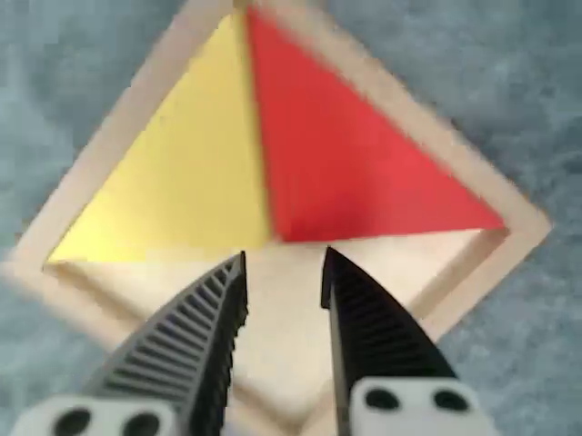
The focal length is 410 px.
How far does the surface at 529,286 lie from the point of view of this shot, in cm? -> 13.2 cm
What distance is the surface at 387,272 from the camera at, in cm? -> 12.9 cm
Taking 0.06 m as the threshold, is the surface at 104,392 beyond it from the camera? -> yep
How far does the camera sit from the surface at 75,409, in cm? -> 7.0 cm
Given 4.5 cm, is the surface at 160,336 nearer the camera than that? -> nope
